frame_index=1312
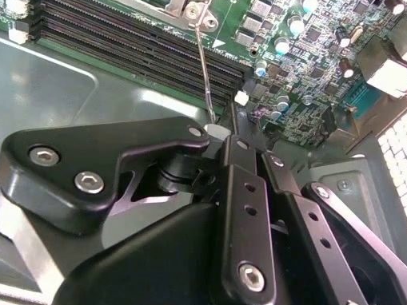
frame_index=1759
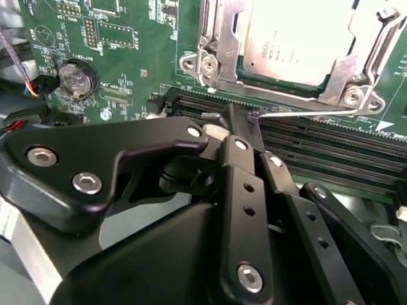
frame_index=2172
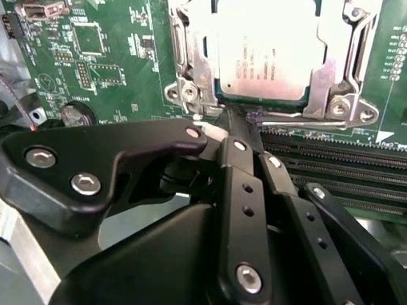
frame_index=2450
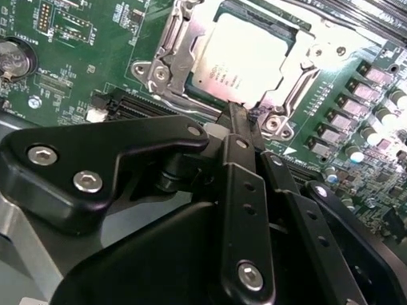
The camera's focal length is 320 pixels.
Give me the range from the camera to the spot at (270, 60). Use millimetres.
Estimated at 162 mm.
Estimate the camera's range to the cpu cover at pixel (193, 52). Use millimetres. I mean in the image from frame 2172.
Close to 141 mm.
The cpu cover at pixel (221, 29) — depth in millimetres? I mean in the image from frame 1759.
I'd estimate 140 mm.
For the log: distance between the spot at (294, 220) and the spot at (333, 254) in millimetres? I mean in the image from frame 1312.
That's roughly 14 mm.
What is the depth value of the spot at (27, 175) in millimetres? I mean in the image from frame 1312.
Somewhere near 67 mm.
